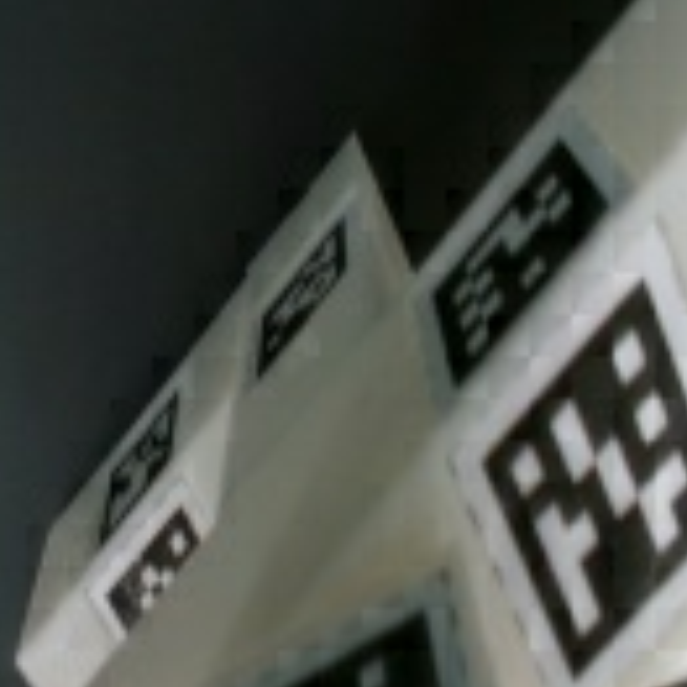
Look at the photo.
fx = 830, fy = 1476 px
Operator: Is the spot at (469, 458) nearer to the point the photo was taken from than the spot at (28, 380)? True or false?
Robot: true
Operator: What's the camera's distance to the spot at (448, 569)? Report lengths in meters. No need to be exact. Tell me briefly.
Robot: Somewhere near 0.09 m.
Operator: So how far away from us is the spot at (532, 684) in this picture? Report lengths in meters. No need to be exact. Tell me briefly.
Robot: Roughly 0.10 m.
